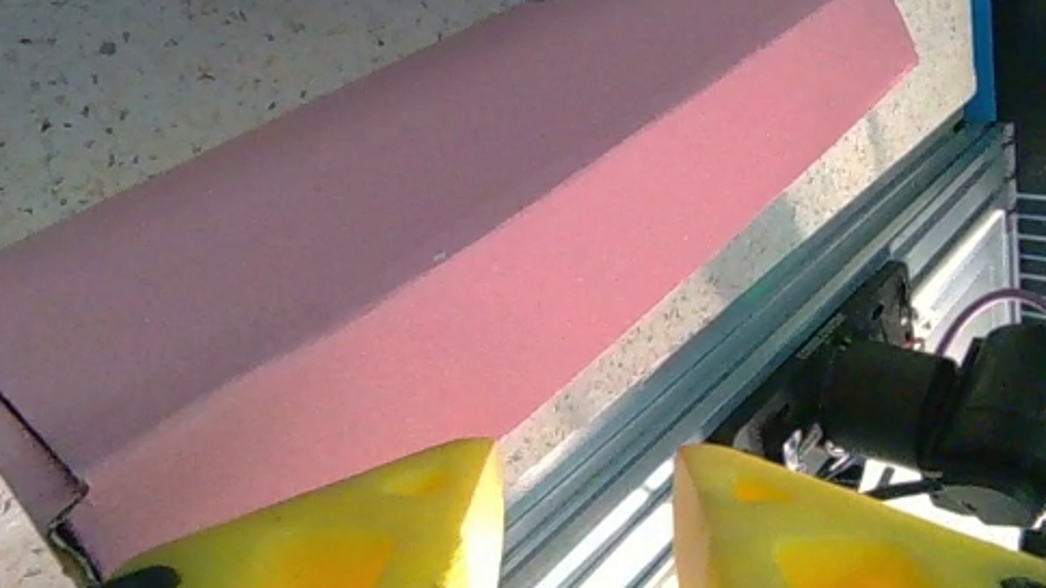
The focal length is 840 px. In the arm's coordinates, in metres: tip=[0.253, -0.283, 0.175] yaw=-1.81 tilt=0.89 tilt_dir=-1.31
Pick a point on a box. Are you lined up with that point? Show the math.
Box: at (467, 223)
Spot straight below the gripper: (418, 416)
Gap right in the picture: about 0.016 m
Gap up in the picture: about 0.024 m
Picture right, in the arm's axes = (cos(yaw), sin(yaw)) = (cos(-1.81), sin(-1.81)) = (-0.237, -0.972)
Picture up, in the arm's axes = (-sin(yaw), cos(yaw)) = (0.972, -0.237)
Move = gap right * picture right + gap up * picture up = 0.016 * (-0.237, -0.972) + 0.024 * (0.972, -0.237) = (0.020, -0.021) m
New position = tip + move = (0.253, -0.283) + (0.020, -0.021) = (0.273, -0.304) m
Distance to move = sqrt(0.020^2 + (-0.021)^2) = 0.029 m
Lined up (within 0.02 m)? 0.029 >= 0.02, so no
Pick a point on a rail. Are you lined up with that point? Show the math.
Rail: at (748, 353)
Spot straight below the gripper: (418, 416)
Gap right in the picture: about 0.296 m
Gap up in the picture: about -0.084 m (measured in the arm's xy plane; from this camera angle, the point appears above the landing spot)
Picture right, in the arm's axes = (cos(yaw), sin(yaw)) = (cos(-1.81), sin(-1.81)) = (-0.237, -0.972)
Picture up, in the arm's axes = (-sin(yaw), cos(yaw)) = (0.972, -0.237)
Move = gap right * picture right + gap up * picture up = 0.296 * (-0.237, -0.972) + (-0.084) * (0.972, -0.237) = (-0.152, -0.268) m
New position = tip + move = (0.253, -0.283) + (-0.152, -0.268) = (0.101, -0.551) m
Distance to move = sqrt((-0.152)^2 + (-0.268)^2) = 0.308 m
Lined up (within 0.02 m)? 0.308 >= 0.02, so no
